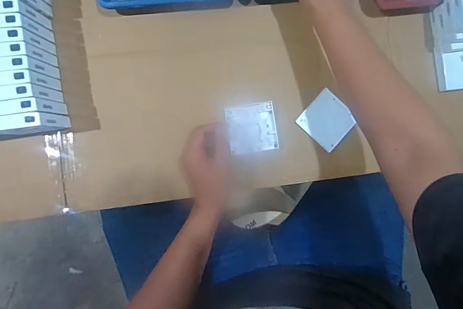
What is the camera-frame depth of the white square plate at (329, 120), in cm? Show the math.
Opposite edges: (310, 104), (345, 136)
True size across the line of sight ≈ 8.8 cm
Size in the image = √((345 − 310)² + (136 − 104)²) = 47 px
Focal length ≈ 300 px
Distance from the camera = focal length × true size ÷ size in the image = 300 × 8.8 ÷ 47 = 56.2 cm
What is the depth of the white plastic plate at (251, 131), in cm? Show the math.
Opposite edges: (228, 132), (276, 124)
True size across the line of sight ≈ 8.8 cm
Size in the image = √((276 − 228)² + (132 − 124)²) = 49 px
Distance from the camera = focal length × true size ÷ size in the image = 300 × 8.8 ÷ 49 = 53.9 cm
